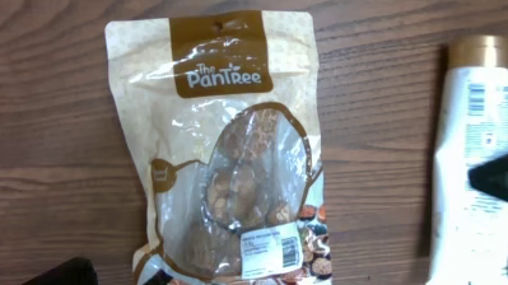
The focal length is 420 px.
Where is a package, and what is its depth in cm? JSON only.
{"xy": [214, 73], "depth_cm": 29.6}
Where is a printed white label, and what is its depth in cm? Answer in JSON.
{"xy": [271, 244], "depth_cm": 31.5}
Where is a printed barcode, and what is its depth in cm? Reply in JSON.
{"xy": [475, 88], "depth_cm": 33.1}
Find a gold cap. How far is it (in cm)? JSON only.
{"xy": [480, 50], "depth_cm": 33.3}
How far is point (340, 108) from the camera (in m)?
0.346
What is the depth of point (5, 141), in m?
0.296
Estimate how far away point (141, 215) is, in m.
0.317
